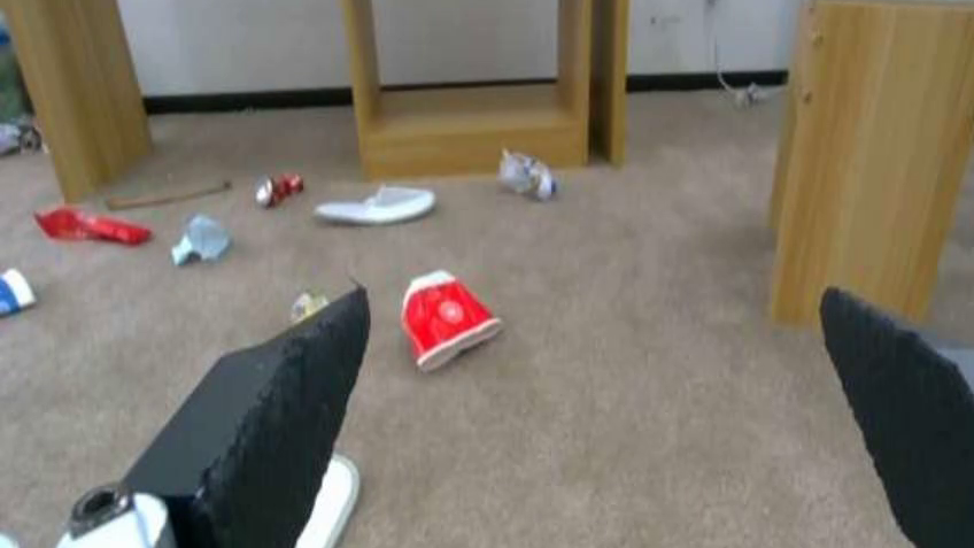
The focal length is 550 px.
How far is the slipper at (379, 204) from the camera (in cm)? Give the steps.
Actual size ≈ 26.0 cm
Edge pixels: (314, 211), (434, 199)
Apparent size = sqrt((434 - 314)^2 + (211 - 199)^2) = 121 px
Distance from the camera = focal length * actual size / apparent size = 550 * 26.0 / 121 = 118.2 cm
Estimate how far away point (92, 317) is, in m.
0.946
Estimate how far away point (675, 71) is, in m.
2.075
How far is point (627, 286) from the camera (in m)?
1.037
